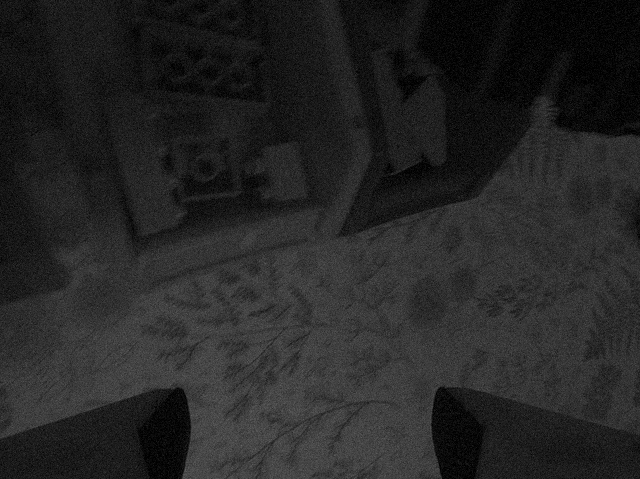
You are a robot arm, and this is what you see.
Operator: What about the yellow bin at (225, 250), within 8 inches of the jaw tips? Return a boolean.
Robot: true
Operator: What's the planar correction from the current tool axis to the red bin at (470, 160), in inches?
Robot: right 4.2 inches / up 0.4 inches
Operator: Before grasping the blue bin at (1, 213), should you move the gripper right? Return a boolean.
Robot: false
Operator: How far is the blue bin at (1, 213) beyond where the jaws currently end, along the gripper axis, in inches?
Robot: approximately 1.4 inches
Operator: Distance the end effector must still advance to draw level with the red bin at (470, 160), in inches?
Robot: approximately 8.0 inches
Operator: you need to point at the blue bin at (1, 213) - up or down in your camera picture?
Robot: up
